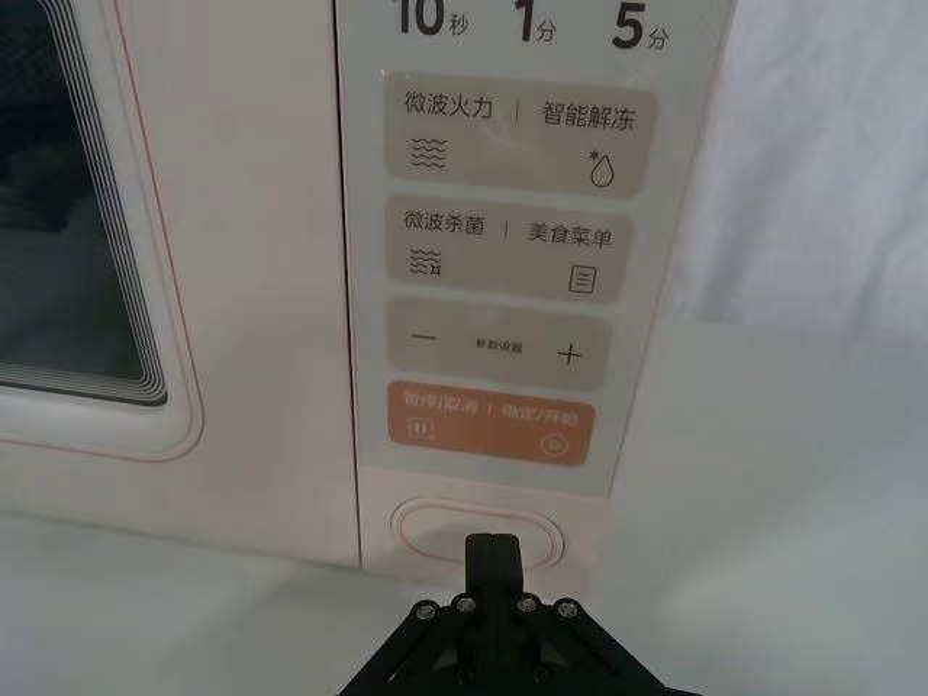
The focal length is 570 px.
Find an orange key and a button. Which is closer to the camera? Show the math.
Orange key: pixel (490, 422), depth ≈ 16.5 cm
Button: pixel (441, 528), depth ≈ 19.0 cm
Depths: 16.5 < 19.0
Closer: orange key
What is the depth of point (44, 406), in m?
0.194
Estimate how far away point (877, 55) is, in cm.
40.2
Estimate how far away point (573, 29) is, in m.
0.113
